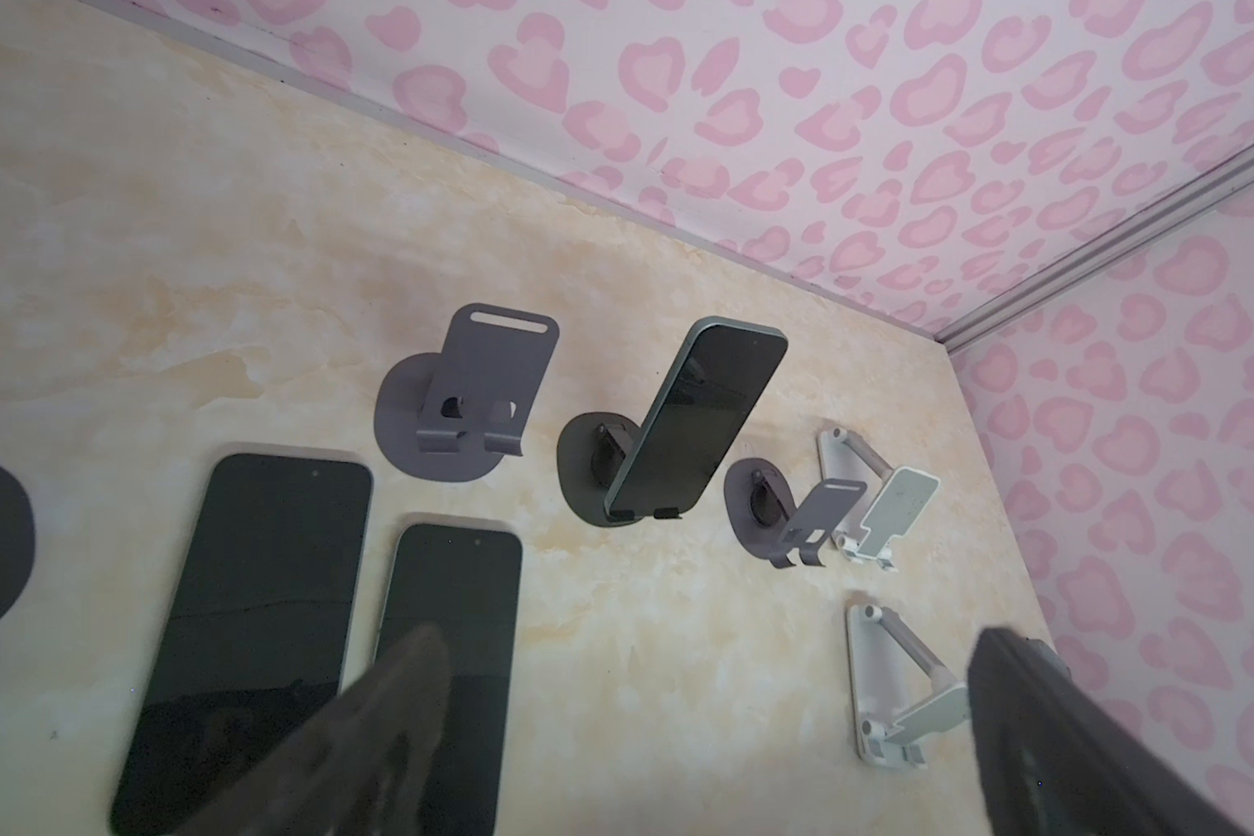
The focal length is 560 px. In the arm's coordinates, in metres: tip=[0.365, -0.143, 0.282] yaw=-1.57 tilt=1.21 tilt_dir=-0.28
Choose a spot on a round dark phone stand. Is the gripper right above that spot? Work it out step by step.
Round dark phone stand: pixel (579, 467)
Going straight down, the gripper lands at: (363, 754)
Offset right in the picture ≈ 0.086 m
Offset up in the picture ≈ 0.161 m
Picture right, in the arm's axes = (cos(yaw), sin(yaw)) = (cos(-1.57), sin(-1.57)) = (0.001, -1.000)
Picture up, in the arm's axes = (-sin(yaw), cos(yaw)) = (1.000, 0.001)
Move = offset right × picture right + offset up × picture up = 0.086 × (0.001, -1.000) + 0.161 × (1.000, 0.001) = (0.161, -0.086) m
New position = tip + move = (0.365, -0.143) + (0.161, -0.086) = (0.526, -0.229) m
Length of the move = √(0.161² + (-0.086)²) = 0.183 m
Lined up (within 0.02 m)? 0.183 ≥ 0.02, so no
